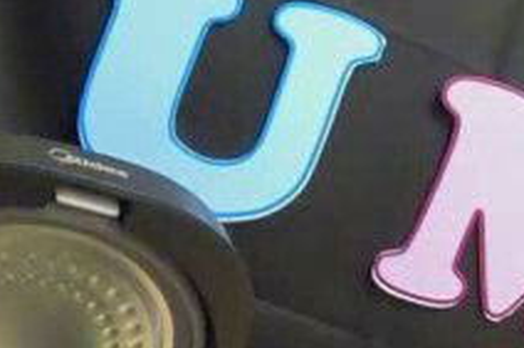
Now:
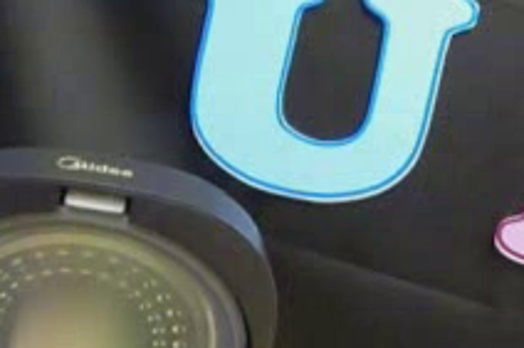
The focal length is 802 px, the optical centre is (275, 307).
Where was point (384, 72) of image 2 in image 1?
[283, 96]
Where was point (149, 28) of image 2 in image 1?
[45, 23]
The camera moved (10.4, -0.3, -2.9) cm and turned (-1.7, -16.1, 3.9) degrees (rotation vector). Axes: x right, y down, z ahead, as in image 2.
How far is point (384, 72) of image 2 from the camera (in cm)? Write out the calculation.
Same point in image 1: (283, 96)
Lens distortion: too large to triangulate
Estimated depth ~ 86.7 cm
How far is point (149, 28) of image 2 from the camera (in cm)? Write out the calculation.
Same point in image 1: (45, 23)
Lens distortion: too large to triangulate
Estimated depth ~ 92.1 cm
